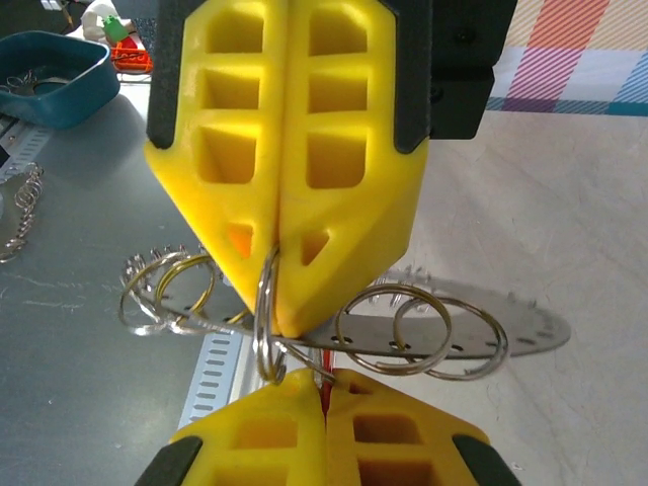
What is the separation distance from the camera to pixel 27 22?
0.94m

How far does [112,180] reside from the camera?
21.81 inches

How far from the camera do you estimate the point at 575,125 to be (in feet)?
2.00

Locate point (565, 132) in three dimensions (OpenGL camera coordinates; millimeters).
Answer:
(375, 171, -600)

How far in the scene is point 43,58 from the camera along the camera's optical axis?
711 millimetres

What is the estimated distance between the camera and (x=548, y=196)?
0.52 metres

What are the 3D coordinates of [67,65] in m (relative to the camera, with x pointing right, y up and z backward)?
(-0.450, 0.320, -0.704)

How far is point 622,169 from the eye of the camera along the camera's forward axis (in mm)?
549

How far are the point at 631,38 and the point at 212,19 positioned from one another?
75.2 cm

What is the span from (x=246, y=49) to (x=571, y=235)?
0.52 metres

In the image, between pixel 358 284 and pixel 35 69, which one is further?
pixel 35 69

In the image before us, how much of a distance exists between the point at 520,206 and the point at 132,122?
591 millimetres

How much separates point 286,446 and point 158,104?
65 millimetres

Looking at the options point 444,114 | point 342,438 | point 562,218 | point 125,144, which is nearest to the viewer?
point 342,438

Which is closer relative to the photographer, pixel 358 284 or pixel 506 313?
pixel 358 284

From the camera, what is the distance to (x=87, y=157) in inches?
22.98

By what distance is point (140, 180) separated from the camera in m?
0.55

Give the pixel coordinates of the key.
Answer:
(446,345)
